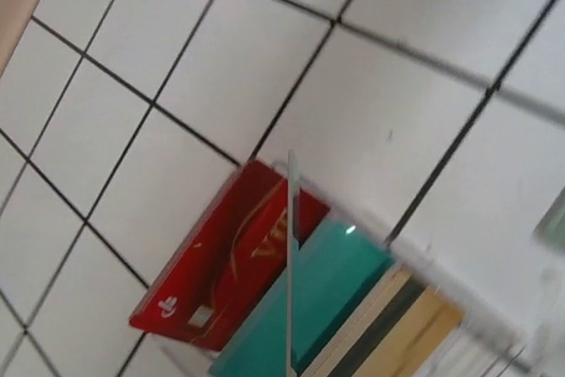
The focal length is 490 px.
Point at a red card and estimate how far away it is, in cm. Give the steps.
Position in the image: (227, 263)
Edges: (175, 337), (285, 182)
Apparent span = √((285 - 175)² + (337 - 182)²) = 190 px
Physical span ≈ 8.8 cm
Depth = focal length · physical span / apparent span = 490 · 8.8 / 190 = 22.7 cm
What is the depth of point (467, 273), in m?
0.223
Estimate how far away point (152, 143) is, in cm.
33.8
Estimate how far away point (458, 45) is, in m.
0.242
